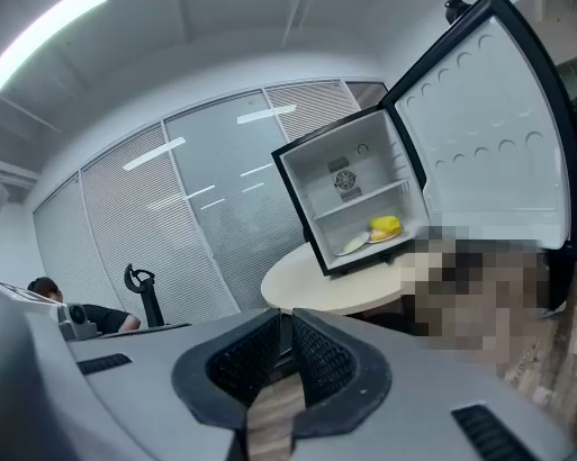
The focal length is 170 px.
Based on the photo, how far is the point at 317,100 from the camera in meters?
1.75

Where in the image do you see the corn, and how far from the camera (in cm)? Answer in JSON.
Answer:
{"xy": [386, 226], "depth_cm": 51.5}

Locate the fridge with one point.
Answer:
(353,198)

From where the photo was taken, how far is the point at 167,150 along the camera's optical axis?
136.0cm

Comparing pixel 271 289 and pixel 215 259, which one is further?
pixel 215 259

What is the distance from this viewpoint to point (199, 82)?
140.3 cm

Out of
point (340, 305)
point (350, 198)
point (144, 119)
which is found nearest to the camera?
point (340, 305)

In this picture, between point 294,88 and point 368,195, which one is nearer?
point 368,195

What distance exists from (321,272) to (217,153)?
146.4 cm

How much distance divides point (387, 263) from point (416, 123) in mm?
425

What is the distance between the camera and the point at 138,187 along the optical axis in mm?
1294

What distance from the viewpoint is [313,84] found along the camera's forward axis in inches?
68.30

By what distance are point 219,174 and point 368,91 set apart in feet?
8.61

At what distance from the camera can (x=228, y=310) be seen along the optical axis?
4.808 ft

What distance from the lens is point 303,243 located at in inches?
64.64

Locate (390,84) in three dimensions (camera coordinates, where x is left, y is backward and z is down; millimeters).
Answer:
(-1681, -1990, -2364)

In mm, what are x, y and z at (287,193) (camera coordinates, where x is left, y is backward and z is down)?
(11, -1623, -356)

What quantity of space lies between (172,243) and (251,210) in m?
0.79

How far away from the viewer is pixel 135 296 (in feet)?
4.05
